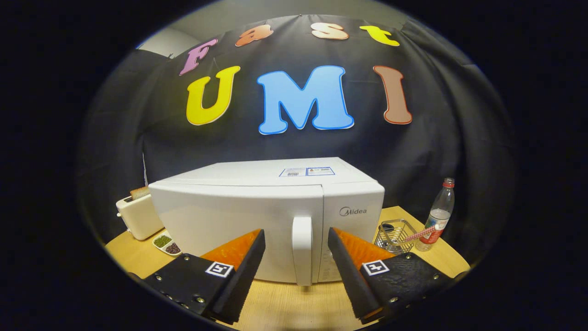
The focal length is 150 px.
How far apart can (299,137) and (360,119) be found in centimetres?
23.2

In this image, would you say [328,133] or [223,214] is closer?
[223,214]

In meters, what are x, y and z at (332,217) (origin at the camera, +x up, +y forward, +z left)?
(-0.059, 0.160, -0.039)

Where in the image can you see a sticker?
[309, 172]

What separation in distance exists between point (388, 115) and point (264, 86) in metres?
0.48

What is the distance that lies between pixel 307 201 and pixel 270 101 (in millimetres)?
485

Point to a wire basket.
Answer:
(395,234)

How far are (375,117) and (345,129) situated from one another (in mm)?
130

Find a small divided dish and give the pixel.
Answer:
(167, 243)

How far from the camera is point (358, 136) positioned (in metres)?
0.48

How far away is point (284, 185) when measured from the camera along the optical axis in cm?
18.2

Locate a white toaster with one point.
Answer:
(138, 216)

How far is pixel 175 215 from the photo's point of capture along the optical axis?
0.19 m

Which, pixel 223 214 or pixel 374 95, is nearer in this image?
pixel 223 214

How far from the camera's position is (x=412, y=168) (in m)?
0.46

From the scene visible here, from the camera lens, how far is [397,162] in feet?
1.55

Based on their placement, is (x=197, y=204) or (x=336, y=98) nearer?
(x=197, y=204)

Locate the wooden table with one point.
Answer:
[285, 308]

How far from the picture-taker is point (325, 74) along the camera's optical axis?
17.42 inches

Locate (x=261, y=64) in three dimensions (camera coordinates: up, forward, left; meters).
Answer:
(0.520, 0.463, 0.155)

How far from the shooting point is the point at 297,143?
518 mm

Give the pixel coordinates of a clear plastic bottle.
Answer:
[438, 216]

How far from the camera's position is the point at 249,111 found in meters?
0.51
